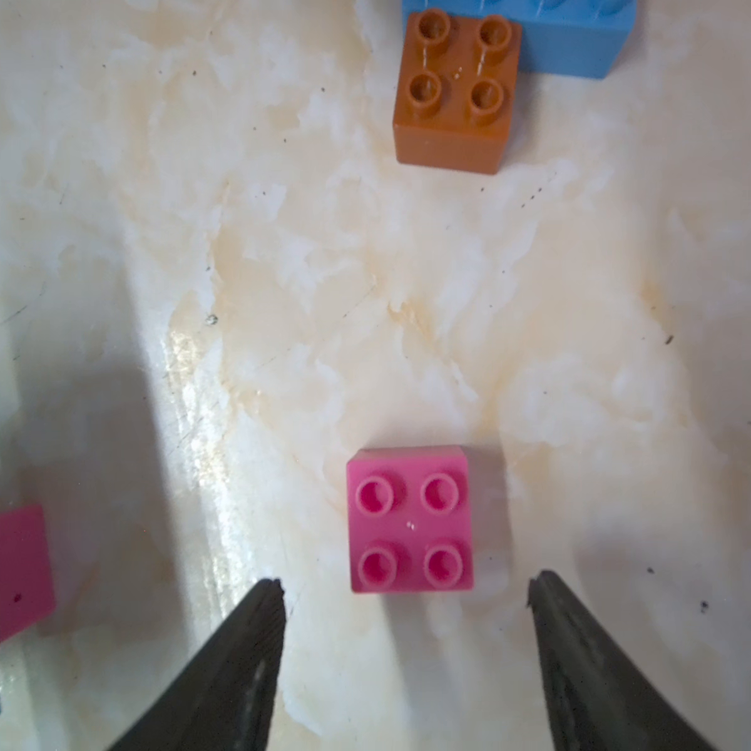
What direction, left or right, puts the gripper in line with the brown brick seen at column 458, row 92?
Right
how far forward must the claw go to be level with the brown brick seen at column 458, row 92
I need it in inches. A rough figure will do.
3 in
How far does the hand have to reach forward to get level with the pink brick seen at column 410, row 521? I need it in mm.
18 mm
